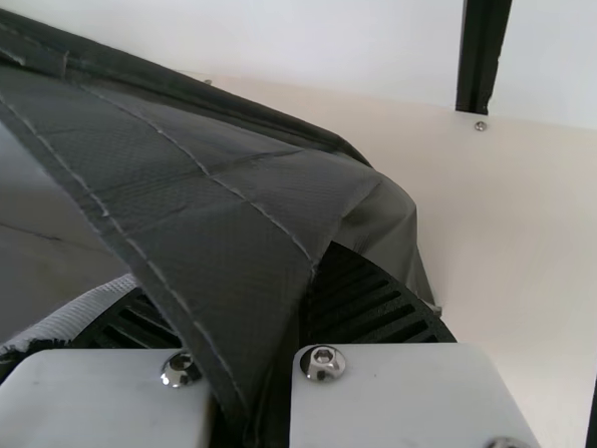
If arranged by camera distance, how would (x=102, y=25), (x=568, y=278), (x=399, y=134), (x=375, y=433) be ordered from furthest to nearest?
(x=102, y=25)
(x=399, y=134)
(x=568, y=278)
(x=375, y=433)

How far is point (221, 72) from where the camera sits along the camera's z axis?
646 mm

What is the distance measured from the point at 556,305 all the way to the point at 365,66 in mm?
350

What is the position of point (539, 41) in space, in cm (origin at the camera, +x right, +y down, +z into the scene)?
(23.5, -17.8, 37.4)

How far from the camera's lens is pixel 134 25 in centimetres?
62.6

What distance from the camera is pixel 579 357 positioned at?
1.175 feet

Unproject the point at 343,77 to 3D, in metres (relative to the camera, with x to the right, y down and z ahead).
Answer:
(0.062, -0.201, 0.536)

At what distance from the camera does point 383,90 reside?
20.77 inches

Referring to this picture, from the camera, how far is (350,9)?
432 mm

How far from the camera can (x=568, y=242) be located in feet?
1.314

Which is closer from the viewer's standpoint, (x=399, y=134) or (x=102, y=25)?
(x=399, y=134)

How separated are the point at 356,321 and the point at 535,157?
458 mm

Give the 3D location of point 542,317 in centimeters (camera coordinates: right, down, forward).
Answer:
(23.9, 9.1, 38.0)

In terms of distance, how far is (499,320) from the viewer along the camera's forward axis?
39.0cm

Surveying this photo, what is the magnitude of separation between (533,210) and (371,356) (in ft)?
1.420

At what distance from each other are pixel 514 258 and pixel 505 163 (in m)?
0.117

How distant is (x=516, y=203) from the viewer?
43.2 cm

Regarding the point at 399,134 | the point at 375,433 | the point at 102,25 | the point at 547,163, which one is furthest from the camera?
the point at 102,25

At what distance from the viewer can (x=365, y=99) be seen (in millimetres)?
550

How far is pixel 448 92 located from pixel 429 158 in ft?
0.281

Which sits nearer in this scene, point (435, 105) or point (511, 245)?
point (511, 245)

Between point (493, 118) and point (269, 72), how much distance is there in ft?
1.061
